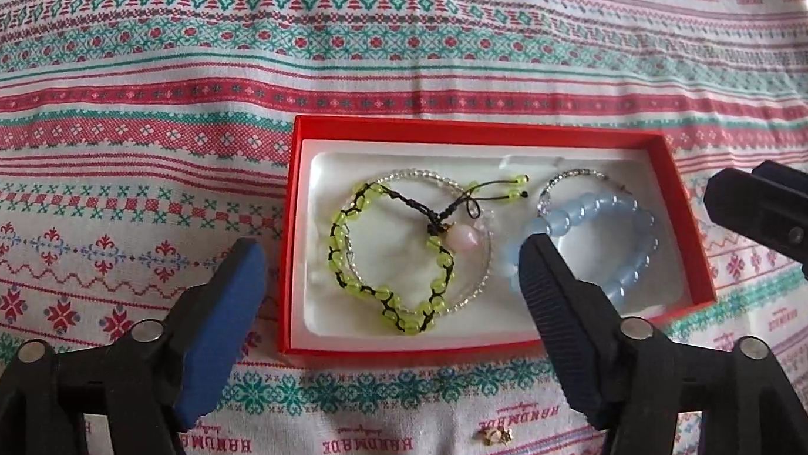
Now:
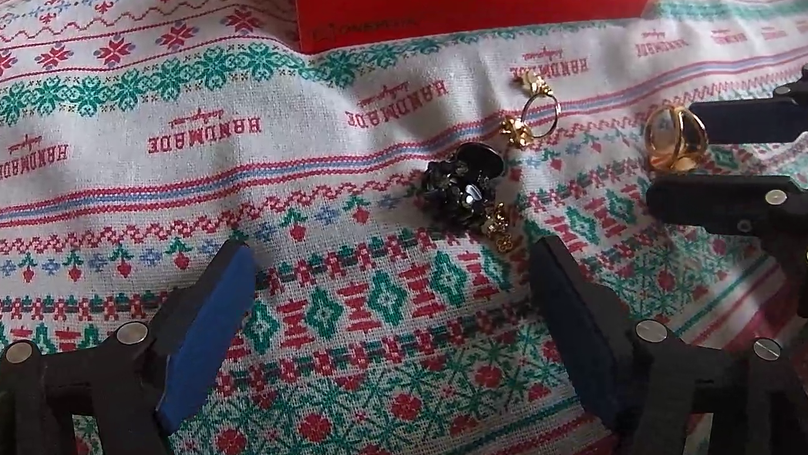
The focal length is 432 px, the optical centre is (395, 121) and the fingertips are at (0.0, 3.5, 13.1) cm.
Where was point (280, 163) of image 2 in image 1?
out of view
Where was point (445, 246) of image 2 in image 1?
out of view
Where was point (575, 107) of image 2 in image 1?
[526, 452]
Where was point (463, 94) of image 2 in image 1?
[426, 447]
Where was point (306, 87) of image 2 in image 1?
[291, 424]
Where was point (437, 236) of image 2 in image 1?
out of view
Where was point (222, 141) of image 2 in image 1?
[219, 453]
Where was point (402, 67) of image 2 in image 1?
[380, 417]
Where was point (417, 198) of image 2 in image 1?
out of view
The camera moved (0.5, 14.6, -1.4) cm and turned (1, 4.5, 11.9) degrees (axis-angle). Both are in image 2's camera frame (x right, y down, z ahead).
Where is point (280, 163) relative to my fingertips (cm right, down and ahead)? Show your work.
Match in image 1: out of view, so can't triangulate
Estimated depth: about 13.4 cm
Right of the camera = (x - centre x) * depth / focal length = (280 - 395) * 13.4 / 432 = -3.6 cm
Down from the camera = (y - centre y) * depth / focal length = (163 - 121) * 13.4 / 432 = 1.3 cm
From the fingertips = (right, down, depth) - fingertips = (-3.6, 1.3, 13.4) - (0.0, 3.5, 13.1) = (-3.6, -2.2, 0.3) cm
Between the fingers? no
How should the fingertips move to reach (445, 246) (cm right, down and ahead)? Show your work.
Match in image 1: out of view, so can't triangulate
Estimated depth: about 12.2 cm
Right of the camera = (x - centre x) * depth / focal length = (445 - 395) * 12.2 / 432 = 1.4 cm
Down from the camera = (y - centre y) * depth / focal length = (246 - 121) * 12.2 / 432 = 3.5 cm
From the fingertips = (right, down, depth) - fingertips = (1.4, 3.5, 12.2) - (0.0, 3.5, 13.1) = (1.4, 0.0, -0.9) cm
Between the fingers? yes
